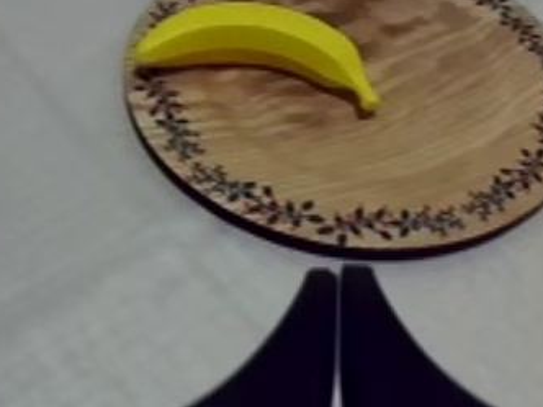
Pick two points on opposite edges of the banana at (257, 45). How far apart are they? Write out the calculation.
True size ≈ 12.8 cm
Edges: (157, 25), (362, 67)
Size in pixels = √((362 − 157)² + (67 − 25)²) = 209 px
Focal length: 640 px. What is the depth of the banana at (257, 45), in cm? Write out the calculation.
Distance = focal length × true size / size in pixels = 640 × 12.8 / 209 = 39.2 cm
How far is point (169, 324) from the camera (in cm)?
27.6
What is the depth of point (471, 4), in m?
0.475
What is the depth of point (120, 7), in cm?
42.4
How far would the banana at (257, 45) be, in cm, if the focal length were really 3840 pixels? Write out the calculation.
Distance = focal length × true size / size in pixels = 3840 × 12.8 / 209 = 235.2 cm
